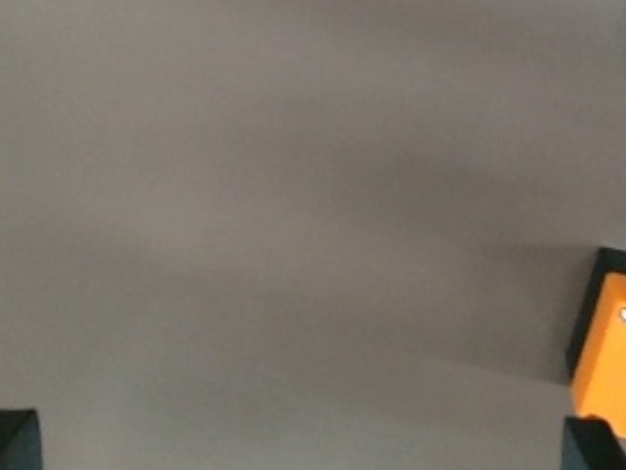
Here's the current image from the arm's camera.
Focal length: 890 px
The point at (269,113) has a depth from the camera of 49.4 centimetres.
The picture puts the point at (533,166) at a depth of 48.2 centimetres.
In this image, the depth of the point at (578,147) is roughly 47.3 centimetres.
